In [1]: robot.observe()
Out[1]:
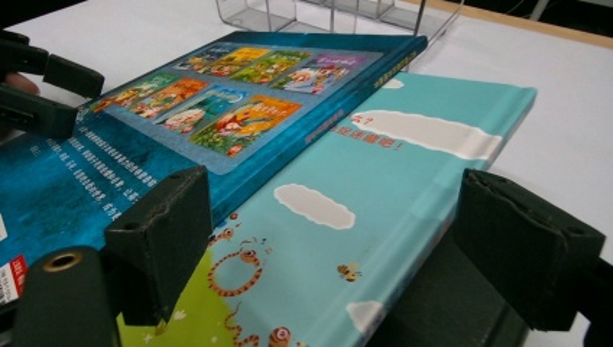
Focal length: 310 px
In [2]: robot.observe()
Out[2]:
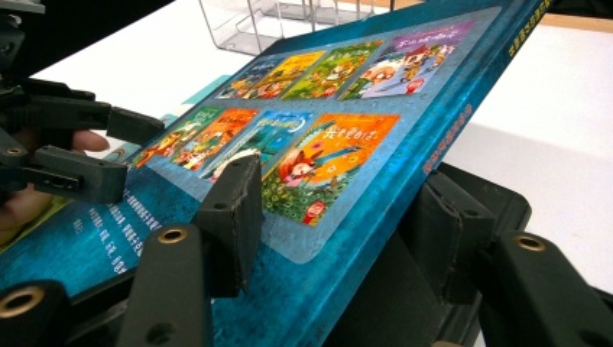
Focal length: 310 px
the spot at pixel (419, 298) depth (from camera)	14.3 cm
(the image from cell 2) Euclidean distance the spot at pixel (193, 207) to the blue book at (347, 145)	6.9 cm
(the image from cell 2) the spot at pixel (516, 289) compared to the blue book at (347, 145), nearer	the spot at pixel (516, 289)
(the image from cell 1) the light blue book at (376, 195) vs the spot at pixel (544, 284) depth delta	5.4 cm
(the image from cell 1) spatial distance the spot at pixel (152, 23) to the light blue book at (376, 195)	39.2 cm
